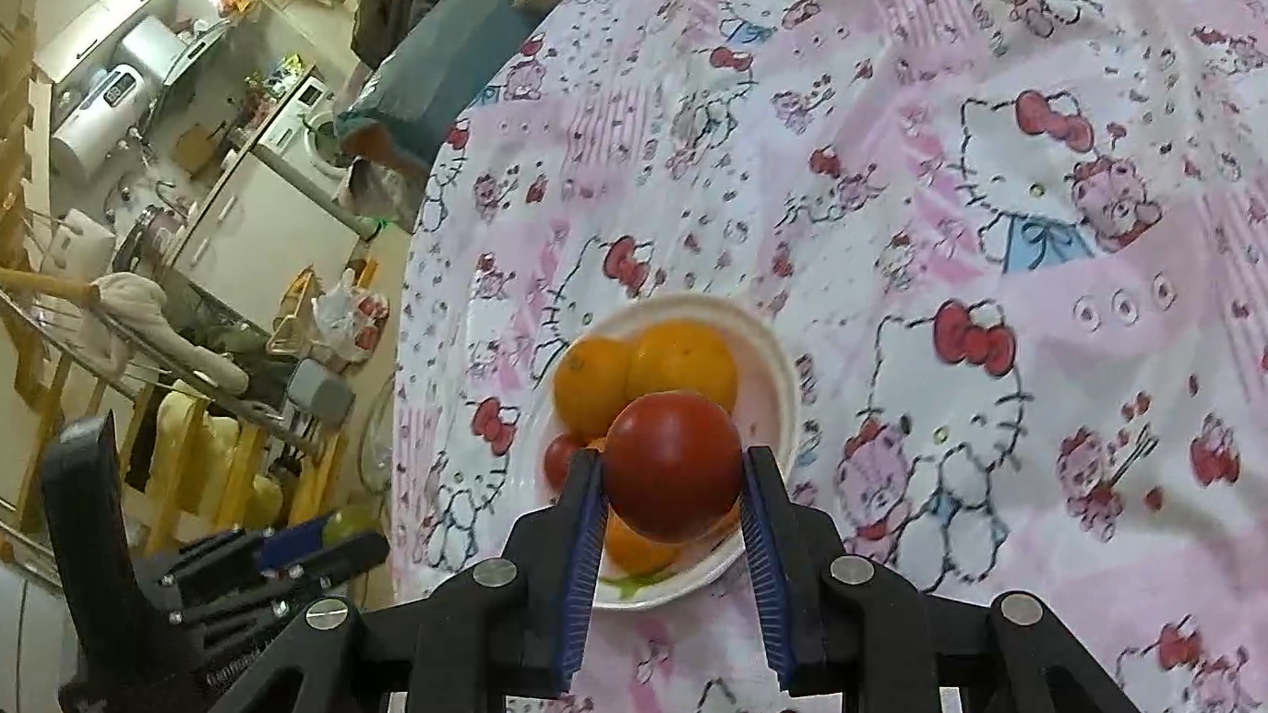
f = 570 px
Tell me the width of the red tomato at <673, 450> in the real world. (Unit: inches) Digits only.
1.1

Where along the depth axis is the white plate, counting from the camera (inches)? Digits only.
11.9

